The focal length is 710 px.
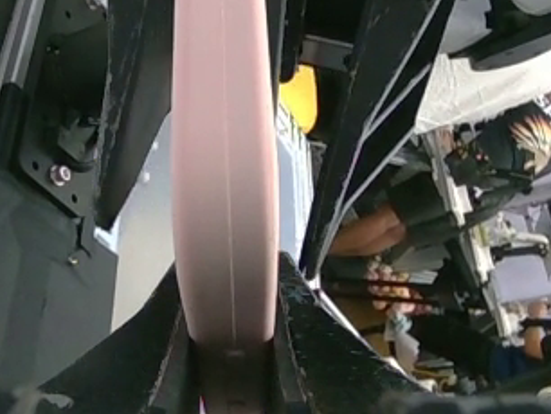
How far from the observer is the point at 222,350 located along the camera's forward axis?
9.9 centimetres

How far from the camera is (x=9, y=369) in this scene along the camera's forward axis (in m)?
0.376

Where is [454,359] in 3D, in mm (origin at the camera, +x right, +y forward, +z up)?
(983, 3966, -835)

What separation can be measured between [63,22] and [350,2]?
1.089 ft

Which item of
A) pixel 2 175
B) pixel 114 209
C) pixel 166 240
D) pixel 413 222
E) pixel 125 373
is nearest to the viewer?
pixel 125 373

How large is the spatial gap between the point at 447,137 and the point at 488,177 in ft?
0.766

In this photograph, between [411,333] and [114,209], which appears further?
[411,333]

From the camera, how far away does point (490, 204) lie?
2.981 m

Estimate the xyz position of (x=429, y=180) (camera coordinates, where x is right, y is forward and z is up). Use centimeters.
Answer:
(66.4, 309.7, 11.5)

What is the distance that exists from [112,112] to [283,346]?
0.108m

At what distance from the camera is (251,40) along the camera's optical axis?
0.293 ft

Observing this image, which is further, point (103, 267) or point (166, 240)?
point (166, 240)

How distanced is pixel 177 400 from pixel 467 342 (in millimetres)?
3993

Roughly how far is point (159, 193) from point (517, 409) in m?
0.567

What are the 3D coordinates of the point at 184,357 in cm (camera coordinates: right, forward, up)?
(-1.2, 9.3, -2.0)

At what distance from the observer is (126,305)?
504mm

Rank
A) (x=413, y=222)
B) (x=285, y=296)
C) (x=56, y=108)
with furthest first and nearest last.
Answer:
(x=413, y=222) → (x=56, y=108) → (x=285, y=296)

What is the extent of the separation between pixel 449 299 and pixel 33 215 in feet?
10.785

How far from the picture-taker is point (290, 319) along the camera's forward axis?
0.105 meters

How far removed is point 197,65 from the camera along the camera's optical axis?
8.8 cm

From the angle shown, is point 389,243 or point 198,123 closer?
point 198,123

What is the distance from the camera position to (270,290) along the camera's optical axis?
0.303 ft

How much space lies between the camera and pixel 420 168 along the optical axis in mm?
3076
